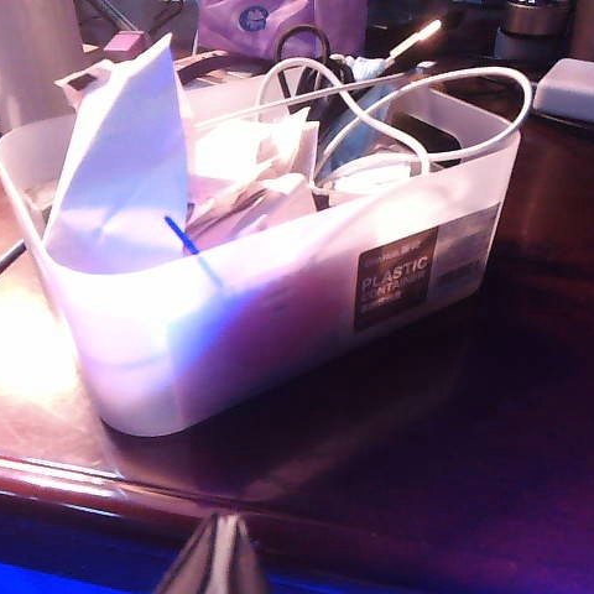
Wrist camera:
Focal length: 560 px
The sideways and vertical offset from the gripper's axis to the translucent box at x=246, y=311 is 0.2 inches to the left and 1.2 inches down.
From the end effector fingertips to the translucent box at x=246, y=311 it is 5.0 inches.
